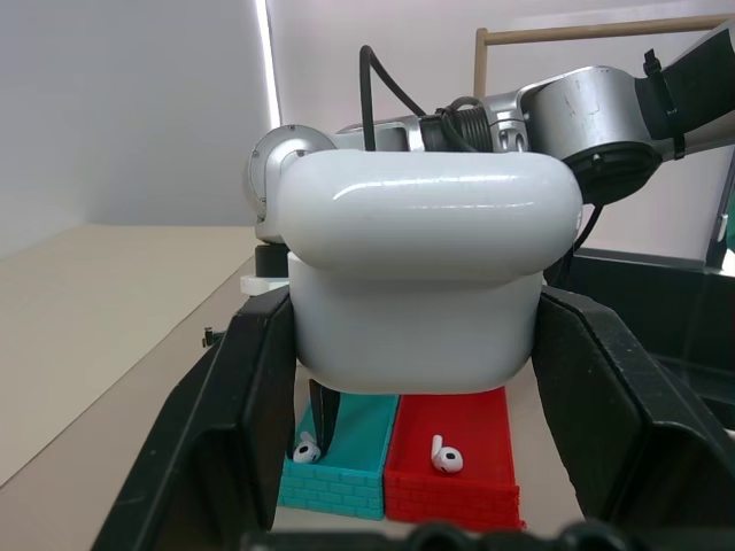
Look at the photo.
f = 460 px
From the camera, how far is the open case seen at (414, 287) (millimetres)? Return JSON. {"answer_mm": 85}
Quick one: point (363, 346) nearer the lens than point (8, 431)? Return JSON. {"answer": true}
Depth-wise, how much farther is point (627, 122) than point (419, 278) (millimetres)? Return JSON. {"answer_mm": 173}
What's the straight distance from the open case seen at (414, 287) over to point (8, 431) (millimetres)? Return JSON. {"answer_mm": 336}
camera to point (418, 176) distance pls
In millimetres, please. Return JSON. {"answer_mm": 75}
Point (126, 405) vs point (627, 486): is the first one farther from the camera? Return JSON. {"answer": true}
How far is point (363, 346) away from point (627, 122) (millimetres)? Return JSON. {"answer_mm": 242}
